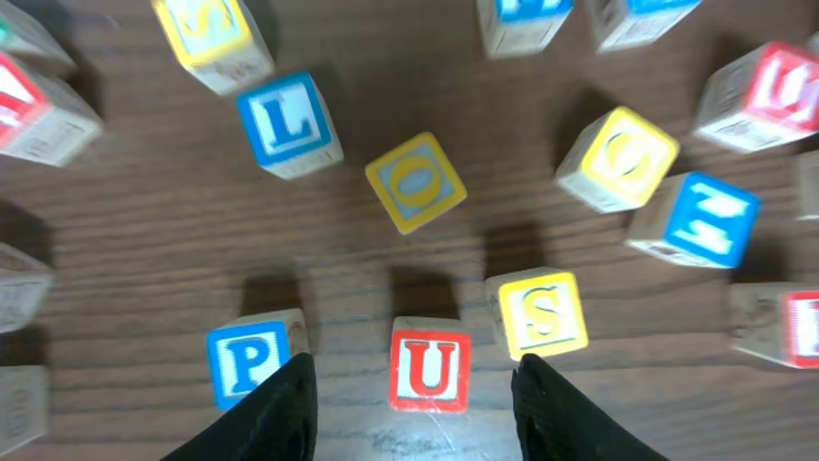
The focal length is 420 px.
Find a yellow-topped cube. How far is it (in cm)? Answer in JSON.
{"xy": [532, 296], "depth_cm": 15.8}
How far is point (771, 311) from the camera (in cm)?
16.6
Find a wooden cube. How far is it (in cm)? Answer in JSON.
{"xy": [430, 350], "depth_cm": 15.7}
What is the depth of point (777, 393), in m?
0.189
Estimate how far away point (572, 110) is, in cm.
19.1
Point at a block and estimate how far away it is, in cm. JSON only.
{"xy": [413, 178], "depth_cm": 15.9}
